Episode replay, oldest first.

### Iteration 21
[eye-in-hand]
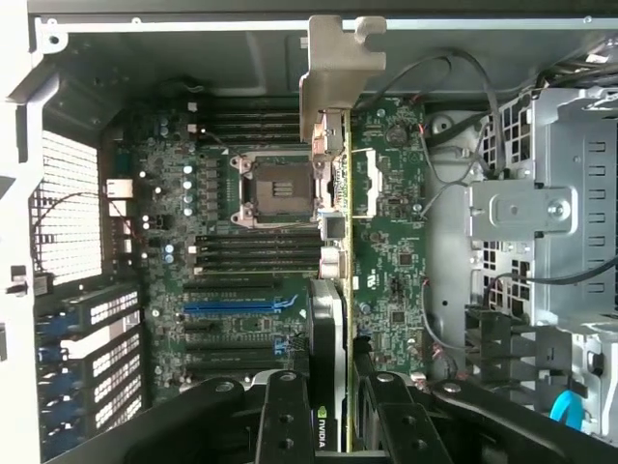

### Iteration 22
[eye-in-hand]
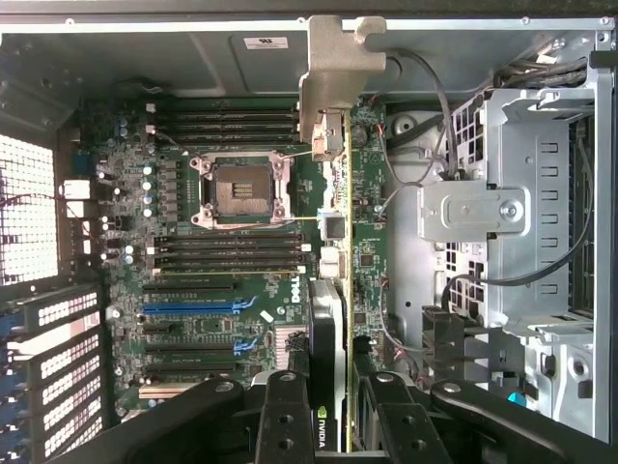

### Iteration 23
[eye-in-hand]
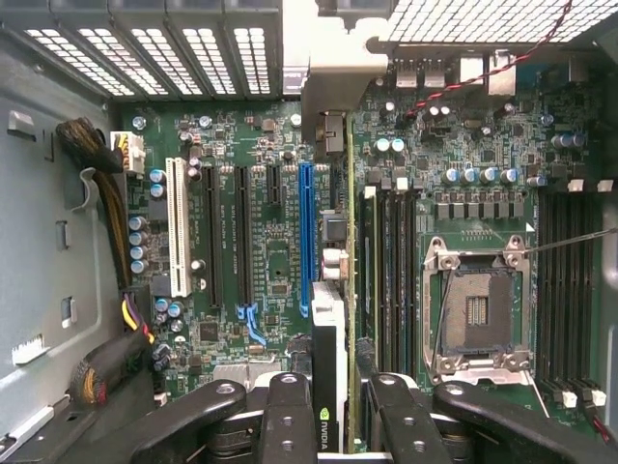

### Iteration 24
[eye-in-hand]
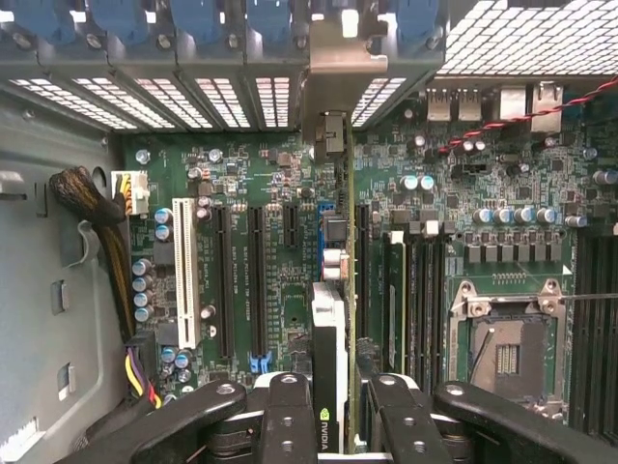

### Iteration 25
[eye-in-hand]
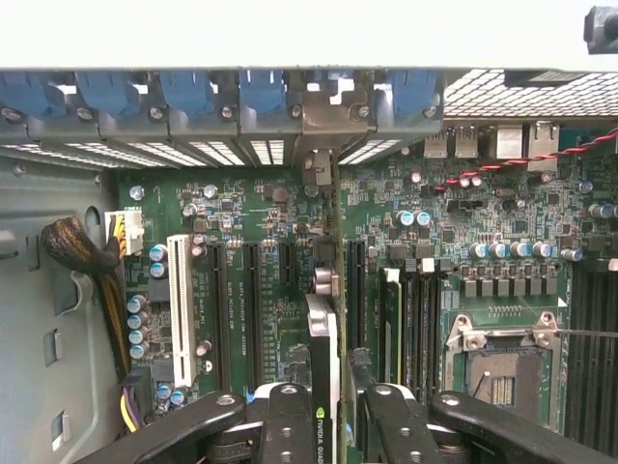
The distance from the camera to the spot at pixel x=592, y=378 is 24.5 cm.
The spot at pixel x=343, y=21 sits 7.3 cm from the camera.
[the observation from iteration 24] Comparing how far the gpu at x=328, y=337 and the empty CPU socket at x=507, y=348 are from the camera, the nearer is the gpu.
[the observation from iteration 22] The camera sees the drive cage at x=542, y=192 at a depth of 30.6 cm.
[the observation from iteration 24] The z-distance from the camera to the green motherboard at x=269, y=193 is 22.6 cm.
